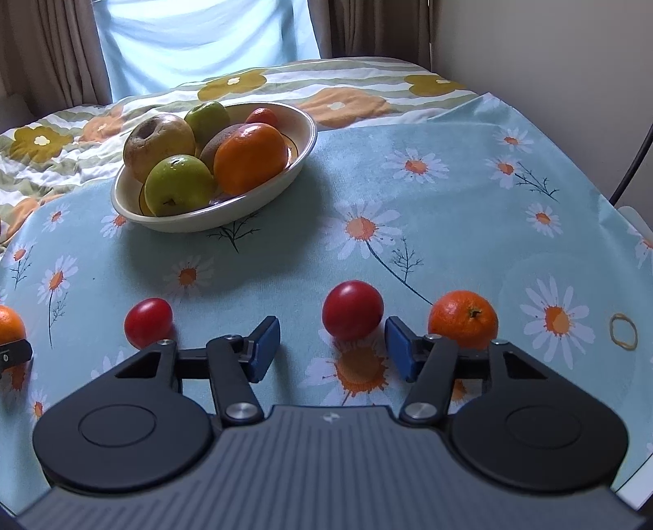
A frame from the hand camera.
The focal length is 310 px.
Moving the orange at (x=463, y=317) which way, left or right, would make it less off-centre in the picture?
left
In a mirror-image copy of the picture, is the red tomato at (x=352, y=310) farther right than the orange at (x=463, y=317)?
yes
